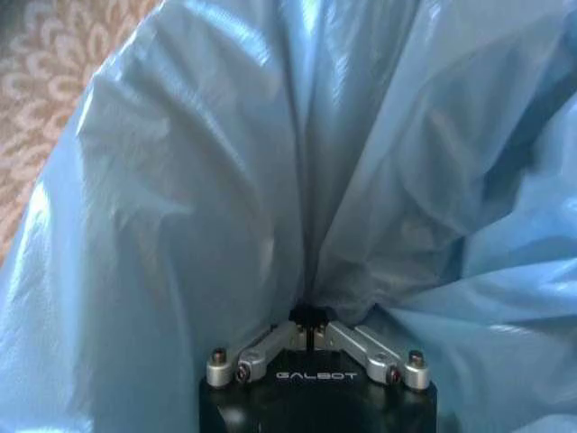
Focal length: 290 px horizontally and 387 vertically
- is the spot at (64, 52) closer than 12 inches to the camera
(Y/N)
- N
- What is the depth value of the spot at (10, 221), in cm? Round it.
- 40 centimetres
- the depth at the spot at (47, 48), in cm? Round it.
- 46 centimetres
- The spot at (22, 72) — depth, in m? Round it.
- 0.45 metres
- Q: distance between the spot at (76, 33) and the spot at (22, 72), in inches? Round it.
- 4 inches
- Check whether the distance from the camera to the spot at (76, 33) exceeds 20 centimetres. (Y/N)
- Y
